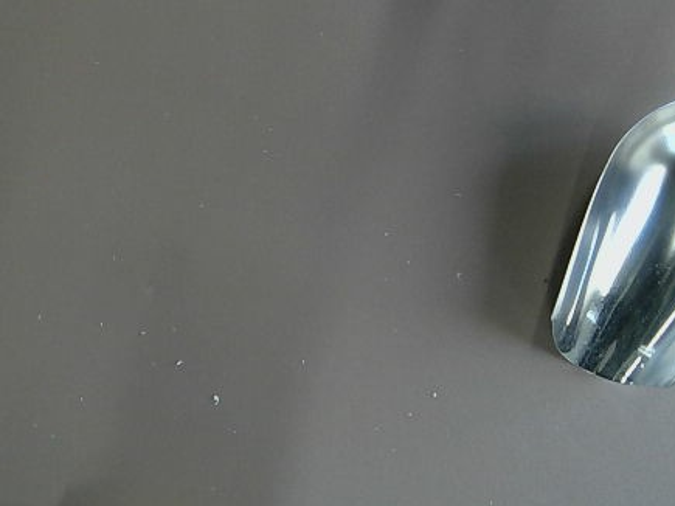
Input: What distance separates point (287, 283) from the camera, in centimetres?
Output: 38.0 centimetres
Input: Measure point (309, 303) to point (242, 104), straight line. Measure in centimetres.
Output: 11.2 centimetres
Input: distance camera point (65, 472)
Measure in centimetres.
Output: 37.8 centimetres
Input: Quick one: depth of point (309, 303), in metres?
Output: 0.379 metres
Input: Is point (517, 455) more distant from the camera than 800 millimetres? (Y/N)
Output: N
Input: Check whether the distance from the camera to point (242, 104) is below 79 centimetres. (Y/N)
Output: Y
